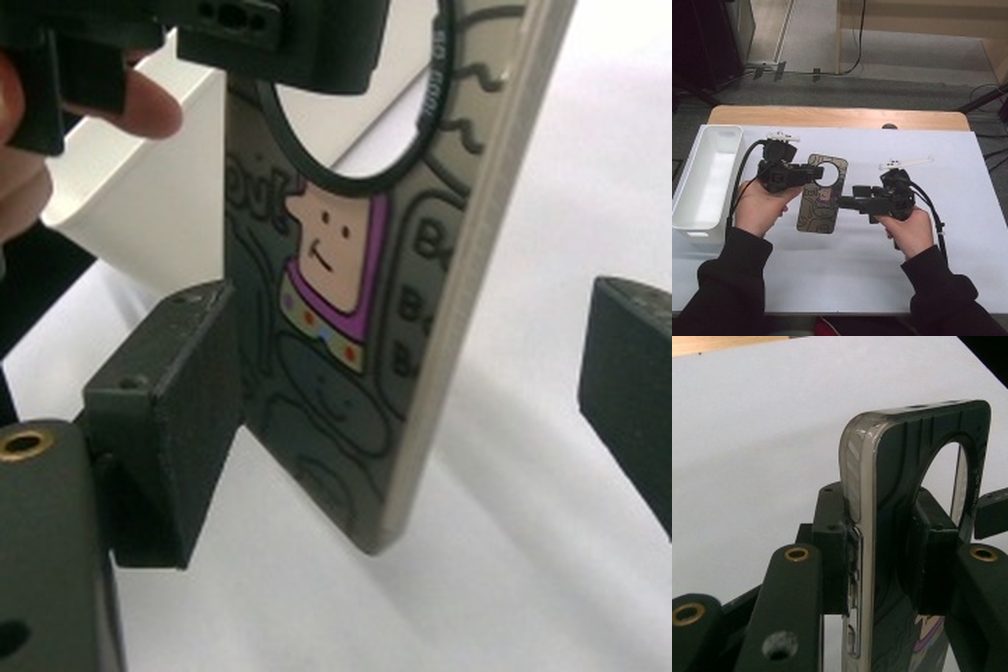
Operator: In this picture, how far from the camera is the case at (351,323)?
A. 148 mm B. 104 mm
Robot: A
Operator: Now find how far the case at (351,323) is from point (23,460).
A. 87 mm B. 174 mm
Robot: A
Operator: Checking: how far is point (188,320) from point (385,54)?
A. 156 mm B. 110 mm C. 220 mm D. 311 mm
Robot: D
Operator: distance from camera to point (23,460)?
A. 44 mm B. 73 mm C. 16 mm D. 26 mm
Robot: B
